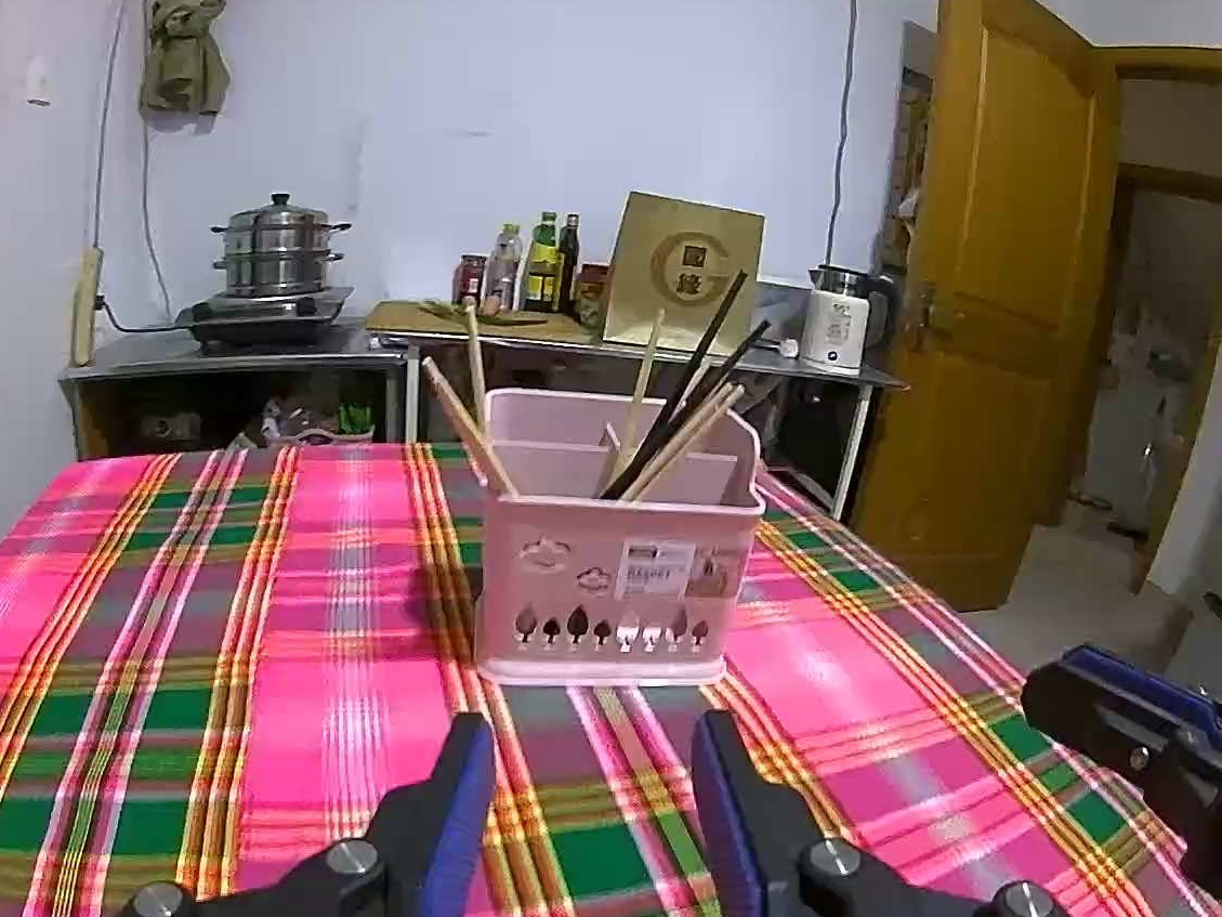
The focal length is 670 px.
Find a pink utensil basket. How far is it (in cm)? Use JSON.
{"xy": [595, 592], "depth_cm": 34.8}
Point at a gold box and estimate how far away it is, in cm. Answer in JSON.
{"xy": [680, 256], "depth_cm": 119.8}
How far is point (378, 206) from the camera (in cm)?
141.9
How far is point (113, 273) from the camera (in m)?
1.09
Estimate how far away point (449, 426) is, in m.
1.58
